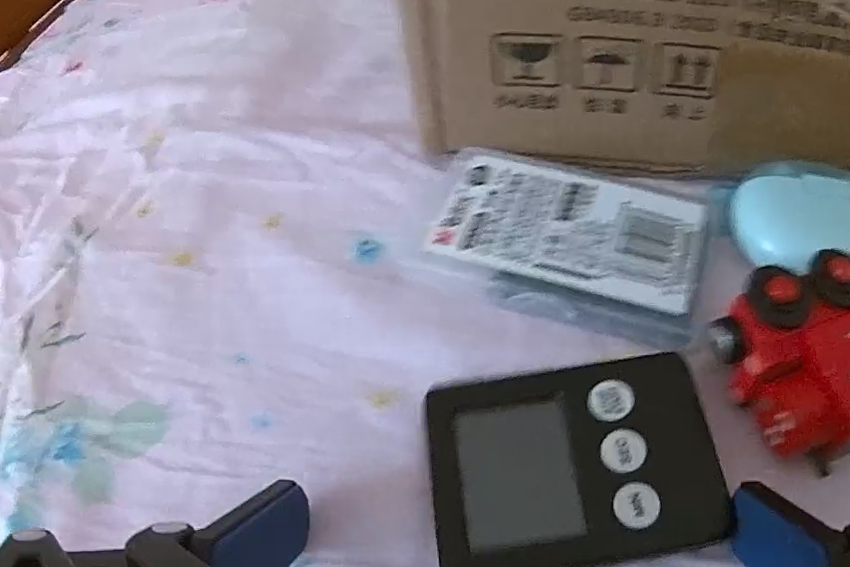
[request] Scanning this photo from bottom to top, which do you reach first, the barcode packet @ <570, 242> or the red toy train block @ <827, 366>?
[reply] the red toy train block
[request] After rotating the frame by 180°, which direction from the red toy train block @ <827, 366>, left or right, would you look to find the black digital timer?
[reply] right
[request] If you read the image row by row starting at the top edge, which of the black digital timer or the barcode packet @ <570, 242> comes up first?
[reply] the barcode packet
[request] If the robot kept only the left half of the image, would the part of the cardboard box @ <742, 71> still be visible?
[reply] no
